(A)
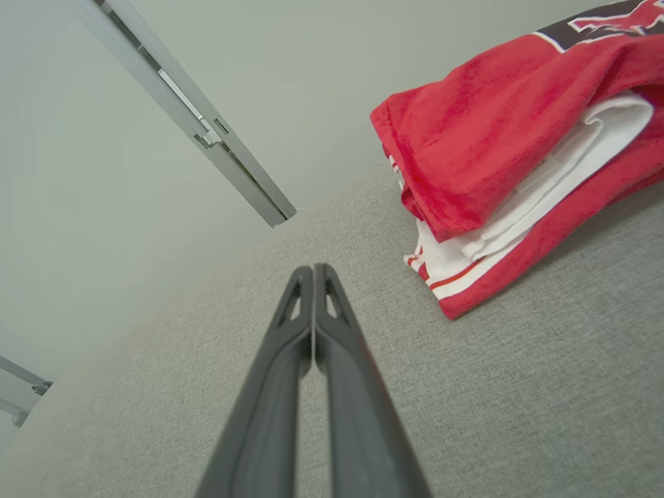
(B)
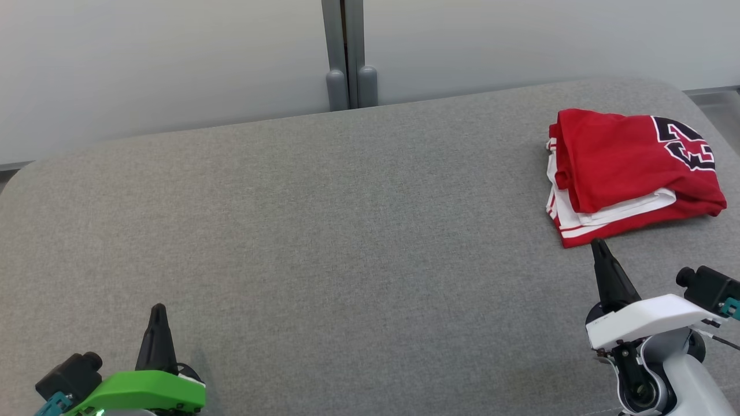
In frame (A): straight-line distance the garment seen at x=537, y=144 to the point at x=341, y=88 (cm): 54.0
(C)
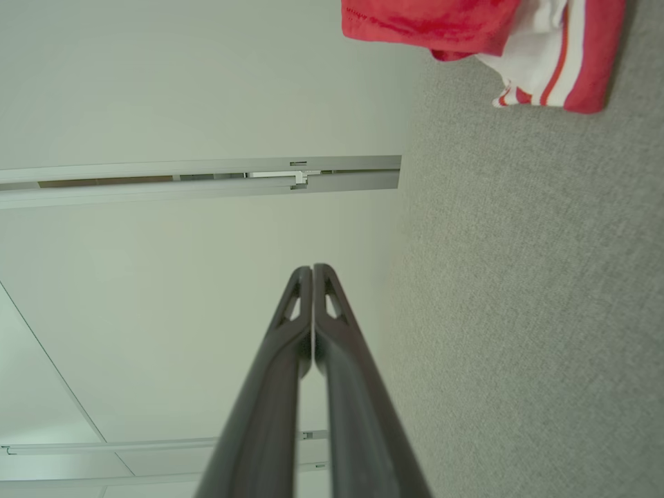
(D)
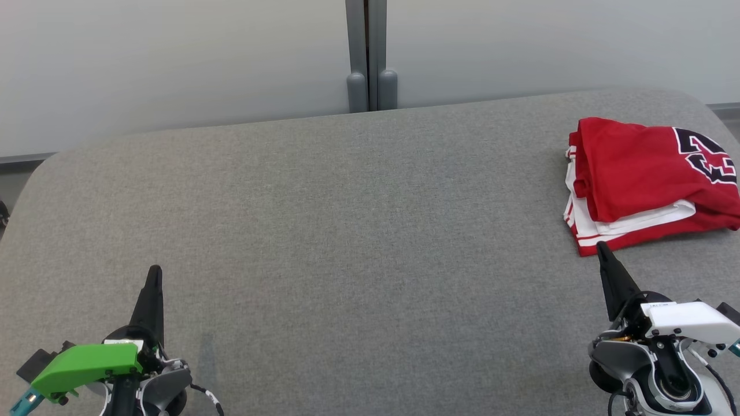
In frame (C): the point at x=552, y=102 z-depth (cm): 15.7
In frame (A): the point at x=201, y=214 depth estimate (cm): 77.6
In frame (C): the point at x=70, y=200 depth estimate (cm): 70.3
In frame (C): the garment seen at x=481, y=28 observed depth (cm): 16.0
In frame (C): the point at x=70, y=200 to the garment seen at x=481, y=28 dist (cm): 84.7
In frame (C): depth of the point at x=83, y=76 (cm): 58.6
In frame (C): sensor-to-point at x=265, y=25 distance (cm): 58.3
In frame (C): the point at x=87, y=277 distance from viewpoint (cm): 82.6
